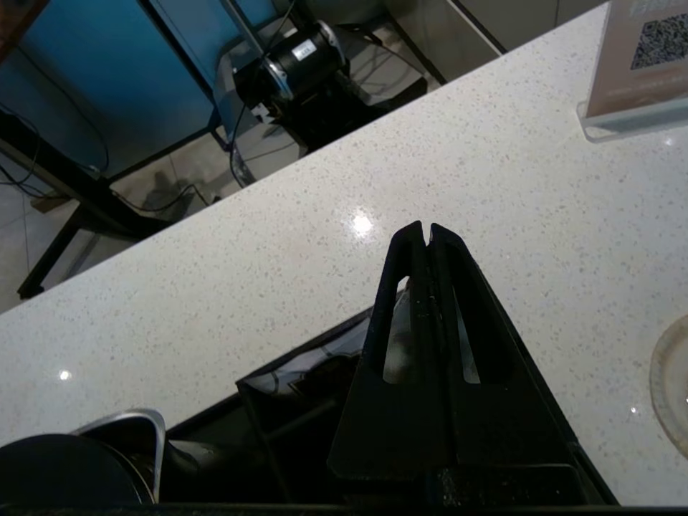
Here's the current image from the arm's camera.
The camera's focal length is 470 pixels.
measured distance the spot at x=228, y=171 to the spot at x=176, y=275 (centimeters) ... 114.2
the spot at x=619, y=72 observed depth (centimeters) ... 35.8
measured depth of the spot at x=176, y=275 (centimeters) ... 45.4
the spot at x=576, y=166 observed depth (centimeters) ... 39.3
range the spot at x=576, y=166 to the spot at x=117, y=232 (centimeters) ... 139.2
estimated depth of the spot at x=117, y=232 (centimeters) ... 146.9
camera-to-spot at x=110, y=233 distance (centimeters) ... 149.5
